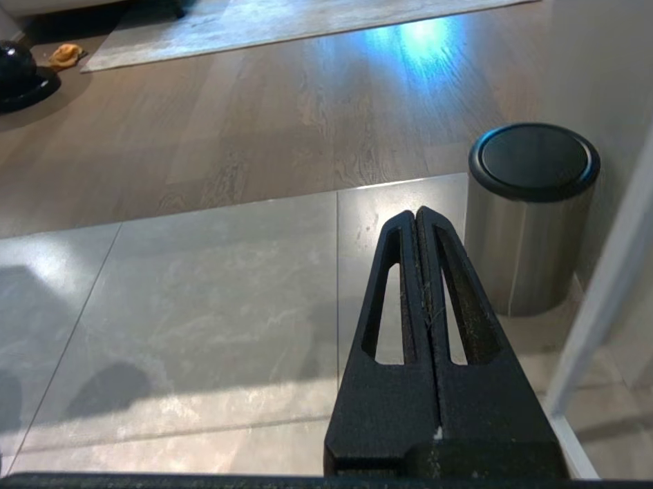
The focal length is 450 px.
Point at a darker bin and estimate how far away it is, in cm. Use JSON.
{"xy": [527, 213], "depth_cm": 70.5}
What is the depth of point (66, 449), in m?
0.818
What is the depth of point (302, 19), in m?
1.943
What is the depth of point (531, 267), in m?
0.796
